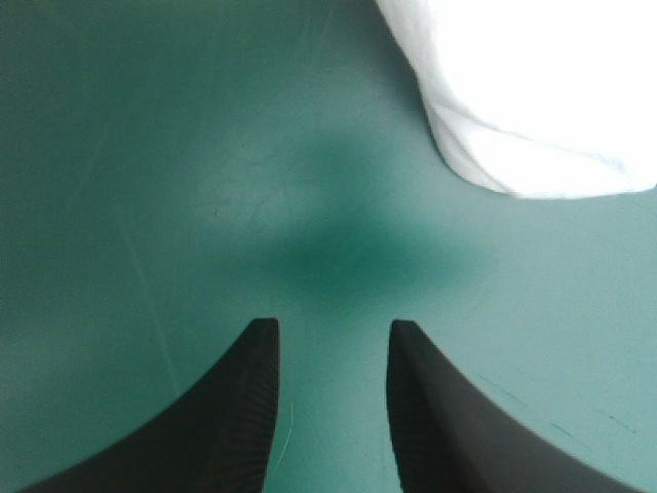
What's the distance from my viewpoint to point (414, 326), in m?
0.115m
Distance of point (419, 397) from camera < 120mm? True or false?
true
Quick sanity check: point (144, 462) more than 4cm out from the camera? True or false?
true
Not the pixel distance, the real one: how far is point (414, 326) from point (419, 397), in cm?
2.8cm
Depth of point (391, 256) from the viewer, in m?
0.179m
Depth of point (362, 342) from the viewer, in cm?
18.4cm
